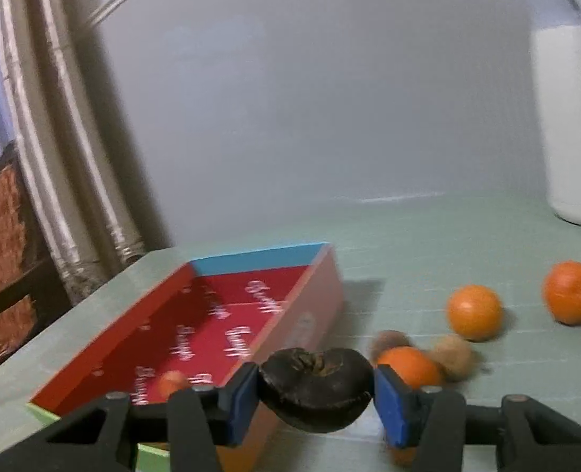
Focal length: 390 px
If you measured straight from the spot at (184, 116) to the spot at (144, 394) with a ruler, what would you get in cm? 52.6
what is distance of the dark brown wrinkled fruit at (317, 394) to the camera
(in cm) 11.5
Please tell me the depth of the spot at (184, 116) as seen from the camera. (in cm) 68.6
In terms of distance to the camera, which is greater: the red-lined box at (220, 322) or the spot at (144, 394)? red-lined box at (220, 322)
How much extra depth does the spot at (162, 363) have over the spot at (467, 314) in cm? 10.5
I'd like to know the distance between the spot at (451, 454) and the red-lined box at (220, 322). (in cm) 34.4
